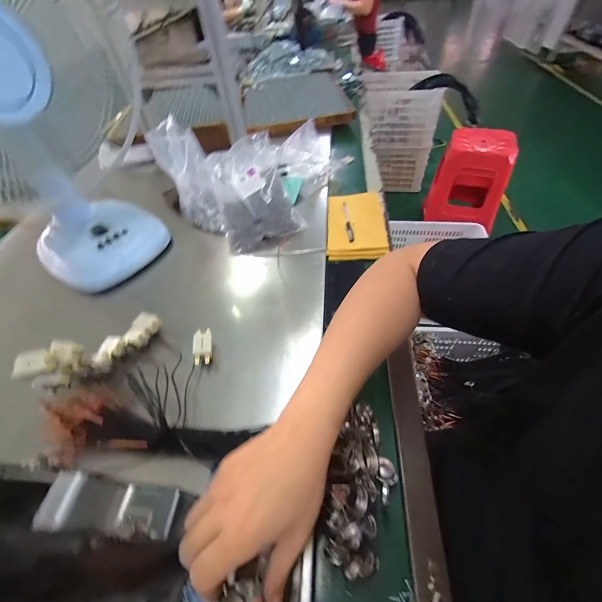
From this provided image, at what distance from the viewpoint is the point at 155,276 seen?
70.7 cm

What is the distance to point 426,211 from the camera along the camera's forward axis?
6.325 feet

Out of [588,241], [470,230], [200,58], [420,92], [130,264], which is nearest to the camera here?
[588,241]

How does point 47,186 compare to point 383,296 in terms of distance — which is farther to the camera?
point 47,186

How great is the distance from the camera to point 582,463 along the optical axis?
13.70 inches

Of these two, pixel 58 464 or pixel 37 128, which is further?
pixel 37 128

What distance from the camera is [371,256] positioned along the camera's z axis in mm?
610

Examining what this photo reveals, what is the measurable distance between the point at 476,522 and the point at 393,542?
13.2 centimetres

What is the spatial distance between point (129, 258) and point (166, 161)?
221mm

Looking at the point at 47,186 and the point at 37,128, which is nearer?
the point at 47,186

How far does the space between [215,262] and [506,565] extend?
2.351 ft

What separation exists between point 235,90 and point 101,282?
1.999ft

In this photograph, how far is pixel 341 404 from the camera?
0.274 metres

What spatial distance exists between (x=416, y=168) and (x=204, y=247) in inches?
76.91

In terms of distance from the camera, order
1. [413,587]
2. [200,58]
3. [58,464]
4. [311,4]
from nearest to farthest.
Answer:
[413,587] → [58,464] → [200,58] → [311,4]

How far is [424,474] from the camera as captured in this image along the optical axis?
371 mm

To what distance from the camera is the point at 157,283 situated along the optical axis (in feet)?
2.338

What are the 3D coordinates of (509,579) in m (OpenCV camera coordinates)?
(0.239, 0.320, 0.338)

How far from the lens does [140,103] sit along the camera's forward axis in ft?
2.765

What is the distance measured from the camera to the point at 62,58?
2.434 feet

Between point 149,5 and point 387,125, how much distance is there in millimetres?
1644

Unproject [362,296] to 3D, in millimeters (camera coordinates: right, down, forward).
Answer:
(76, -6, 362)

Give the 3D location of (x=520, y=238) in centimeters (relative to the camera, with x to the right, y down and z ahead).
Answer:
(19.8, -5.7, 26.5)
